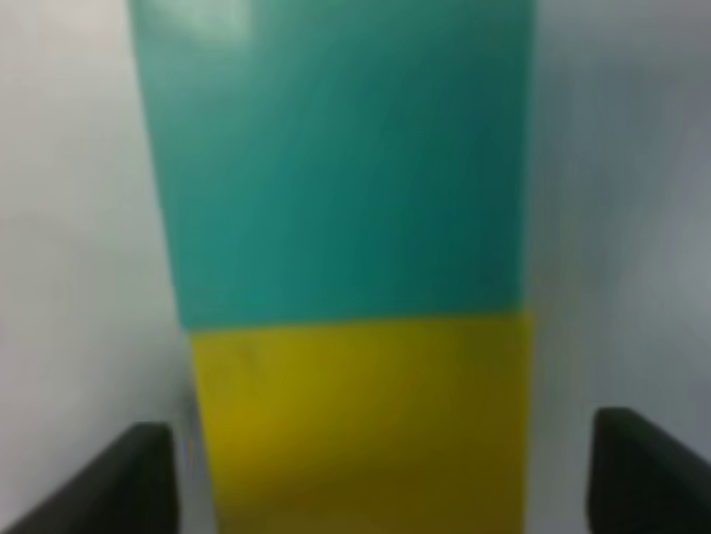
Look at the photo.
Q1. Is the spot at pixel column 53, row 74 or the spot at pixel column 36, row 494 the nearer one?
A1. The spot at pixel column 53, row 74

Q2. distance from camera to the spot at pixel column 556, row 360? In m, please.
A2. 0.131 m

Q3. Looking at this photo, what's the depth of the spot at pixel column 125, row 170? In m, please.
A3. 0.115 m

Q4. How far into the scene is the spot at pixel column 618, row 327, counting from the camera? In m, please.
A4. 0.130 m

Q5. I'd like to know the distance between the spot at pixel column 53, row 74 and the spot at pixel column 36, row 494. In m, please.
A5. 0.074 m

Q6. dist the spot at pixel column 528, row 344 to the spot at pixel column 125, row 170? In m, please.
A6. 0.073 m

